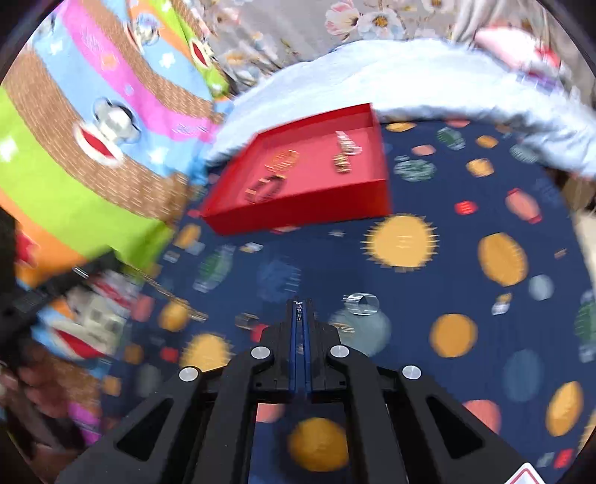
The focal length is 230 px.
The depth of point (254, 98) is 73.8 centimeters.
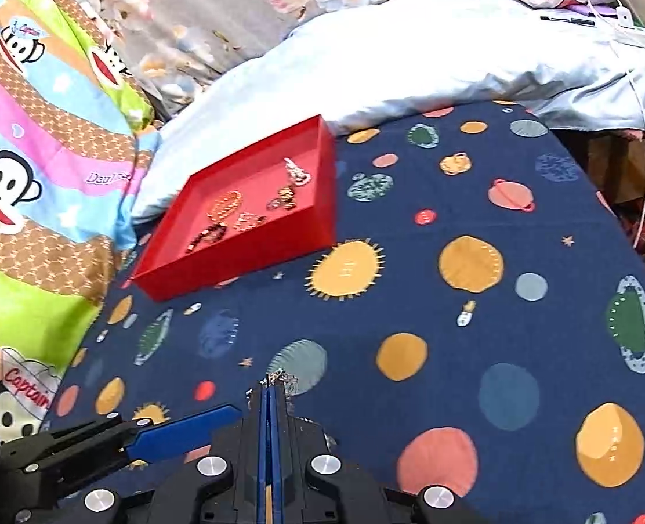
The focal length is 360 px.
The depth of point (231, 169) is 54.5 centimeters.
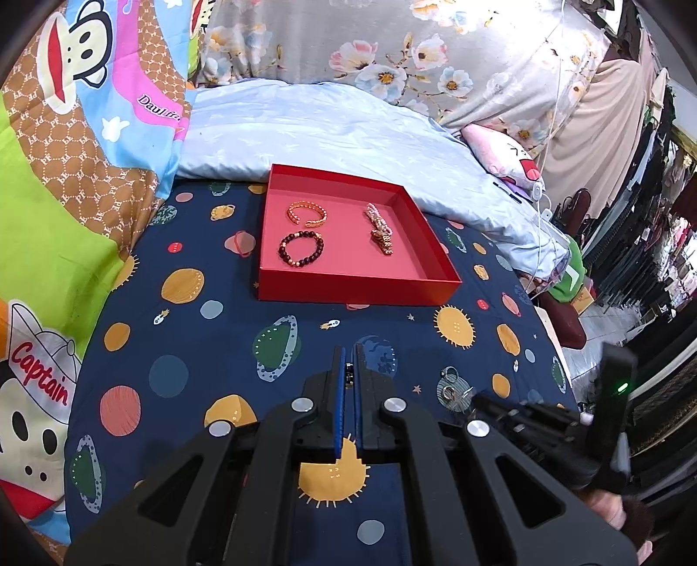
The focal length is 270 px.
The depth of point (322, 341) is 26.7 centimeters.
